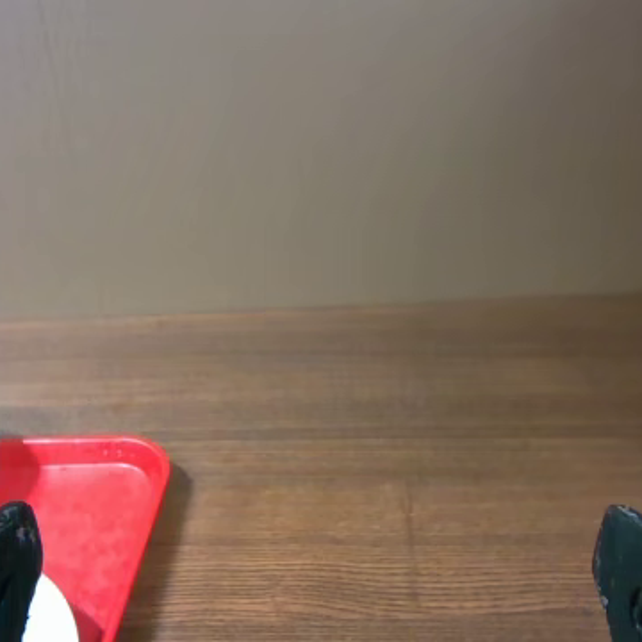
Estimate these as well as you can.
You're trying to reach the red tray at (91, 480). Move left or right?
left

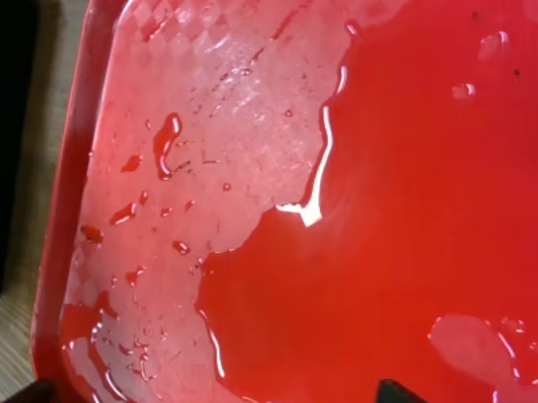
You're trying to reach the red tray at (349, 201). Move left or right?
right

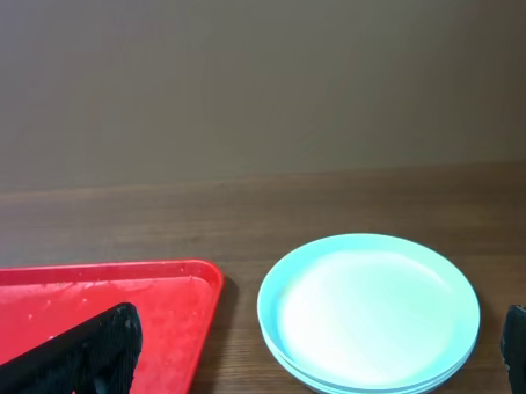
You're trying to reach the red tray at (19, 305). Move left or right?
left

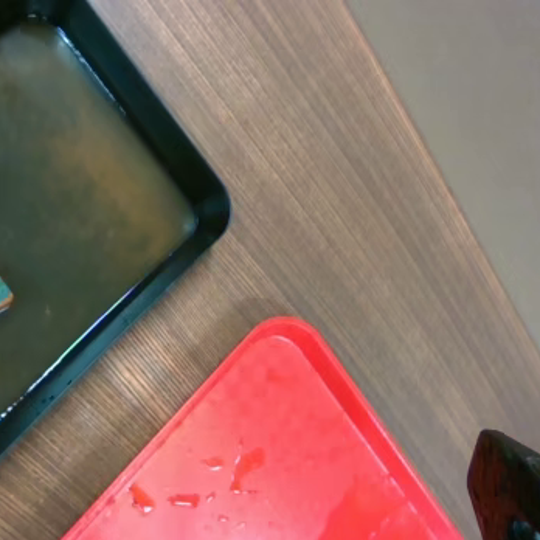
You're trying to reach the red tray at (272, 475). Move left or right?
right

